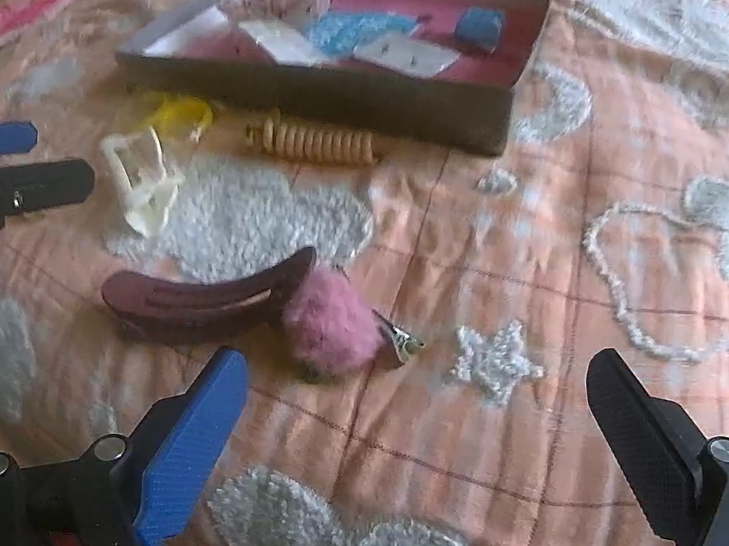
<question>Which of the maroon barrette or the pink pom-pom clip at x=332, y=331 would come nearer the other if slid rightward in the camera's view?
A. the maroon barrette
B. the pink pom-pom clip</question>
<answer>A.</answer>
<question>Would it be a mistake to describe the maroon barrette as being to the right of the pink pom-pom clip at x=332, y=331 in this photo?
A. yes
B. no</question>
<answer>A.</answer>
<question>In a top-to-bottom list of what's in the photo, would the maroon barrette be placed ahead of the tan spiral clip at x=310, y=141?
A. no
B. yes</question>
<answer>A.</answer>
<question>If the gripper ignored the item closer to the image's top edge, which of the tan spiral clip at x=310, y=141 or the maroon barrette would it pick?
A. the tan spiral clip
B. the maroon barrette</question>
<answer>B.</answer>
